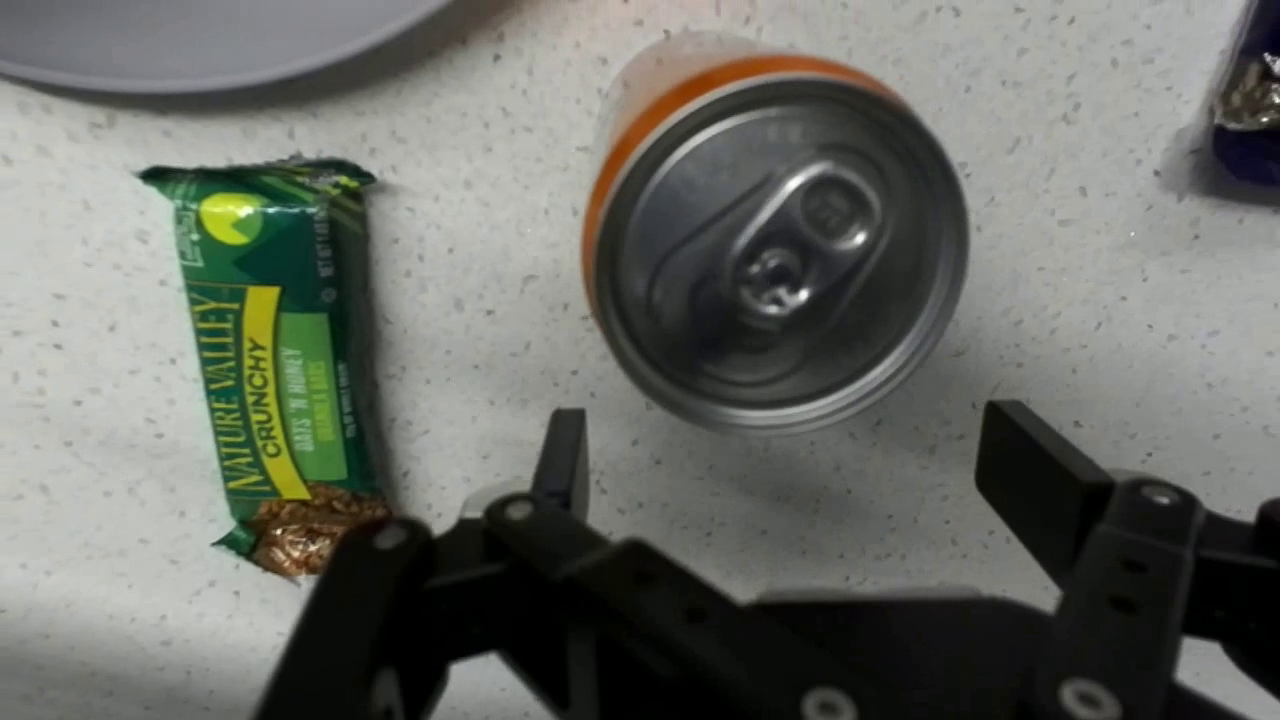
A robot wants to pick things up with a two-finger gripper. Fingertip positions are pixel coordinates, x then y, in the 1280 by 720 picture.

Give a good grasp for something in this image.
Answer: [[576, 339], [944, 87]]

